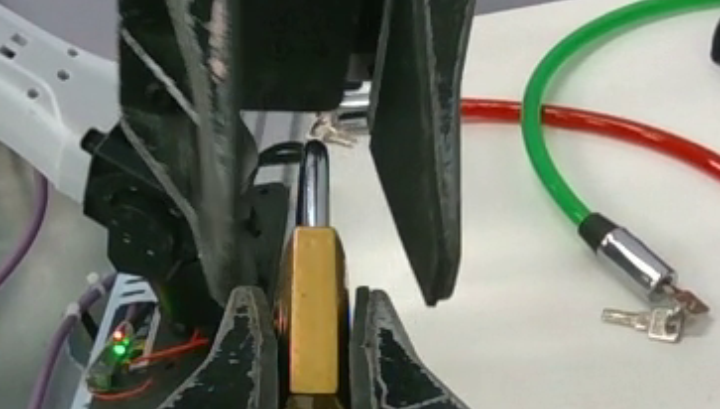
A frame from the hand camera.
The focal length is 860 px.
- Distance to the spot at pixel 512,6 exceeds distance to the spot at pixel 74,308 by how much?
a: 82.6 centimeters
b: 174.8 centimeters
c: 39.0 centimeters
d: 18.4 centimeters
- d
- Of the two, the spot at pixel 562,187 and the spot at pixel 332,16, which one is farther back?
a: the spot at pixel 332,16
b: the spot at pixel 562,187
- b
- Quick one: depth of the spot at pixel 209,48?
a: 29.7 centimeters
b: 17.1 centimeters
- b
- Am I right that the spot at pixel 425,100 is closer to the camera than the spot at pixel 14,90, or not?
a: No
b: Yes
- b
- How far is the spot at pixel 332,16 to the spot at pixel 562,187?
a: 49.7 centimeters
b: 32.4 centimeters
- b
